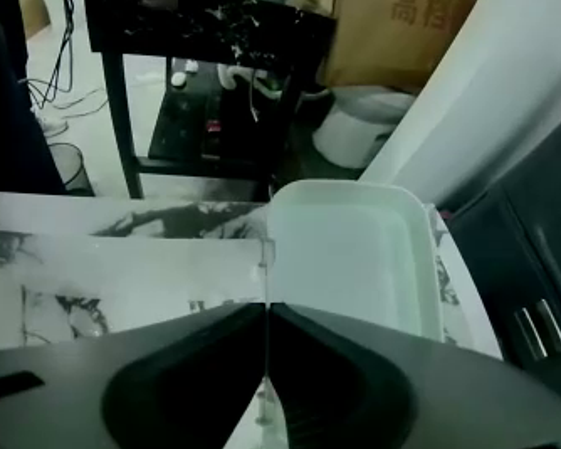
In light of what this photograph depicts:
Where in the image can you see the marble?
(73, 273)

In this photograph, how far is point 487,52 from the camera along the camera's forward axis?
0.316 m

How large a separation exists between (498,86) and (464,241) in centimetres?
33.1

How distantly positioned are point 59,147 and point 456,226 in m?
1.269

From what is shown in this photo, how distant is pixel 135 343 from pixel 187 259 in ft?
0.415

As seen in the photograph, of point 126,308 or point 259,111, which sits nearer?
point 126,308

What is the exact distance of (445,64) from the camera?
15.92 inches

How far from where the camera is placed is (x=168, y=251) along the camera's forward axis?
17.0cm

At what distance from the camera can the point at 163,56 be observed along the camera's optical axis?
16.69 inches

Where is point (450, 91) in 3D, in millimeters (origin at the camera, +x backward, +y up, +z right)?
(-409, 251, 345)

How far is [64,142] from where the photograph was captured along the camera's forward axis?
1040 mm

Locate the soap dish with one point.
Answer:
(348, 254)

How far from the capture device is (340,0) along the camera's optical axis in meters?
0.398

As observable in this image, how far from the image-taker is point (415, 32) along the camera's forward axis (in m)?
0.456

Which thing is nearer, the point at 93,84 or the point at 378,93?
the point at 378,93

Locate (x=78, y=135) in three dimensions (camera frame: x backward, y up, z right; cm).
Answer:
(-108.5, 43.8, -109.2)

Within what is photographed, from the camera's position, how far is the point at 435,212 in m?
0.235

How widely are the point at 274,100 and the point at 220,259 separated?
3.588 feet

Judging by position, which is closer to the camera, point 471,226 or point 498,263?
point 498,263
